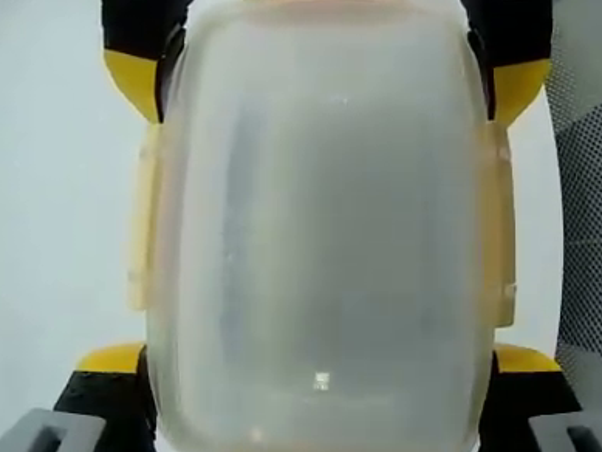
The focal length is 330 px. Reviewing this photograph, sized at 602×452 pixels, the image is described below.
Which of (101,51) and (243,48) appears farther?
(101,51)

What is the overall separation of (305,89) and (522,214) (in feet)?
0.42

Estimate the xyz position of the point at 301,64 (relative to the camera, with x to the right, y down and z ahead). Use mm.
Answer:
(-1, -73, 136)

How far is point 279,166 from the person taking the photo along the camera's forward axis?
13.5cm

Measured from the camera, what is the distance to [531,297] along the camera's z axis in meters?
0.14

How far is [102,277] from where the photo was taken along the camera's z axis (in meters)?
0.18

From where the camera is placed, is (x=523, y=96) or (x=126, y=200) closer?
(x=523, y=96)

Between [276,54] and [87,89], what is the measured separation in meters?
0.17

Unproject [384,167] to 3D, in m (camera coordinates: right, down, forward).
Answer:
(0.034, -0.024, 0.129)

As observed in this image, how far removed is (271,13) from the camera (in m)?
0.14

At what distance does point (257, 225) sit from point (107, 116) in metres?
0.15

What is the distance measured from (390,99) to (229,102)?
72 millimetres

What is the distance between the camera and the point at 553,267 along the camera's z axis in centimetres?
13.6

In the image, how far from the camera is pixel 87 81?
0.20 metres

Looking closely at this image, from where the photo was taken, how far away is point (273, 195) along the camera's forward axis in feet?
0.44

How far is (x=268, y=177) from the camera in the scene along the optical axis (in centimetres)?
13.5

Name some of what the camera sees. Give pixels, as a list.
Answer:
- latches (141, 223)
- clear container (319, 231)
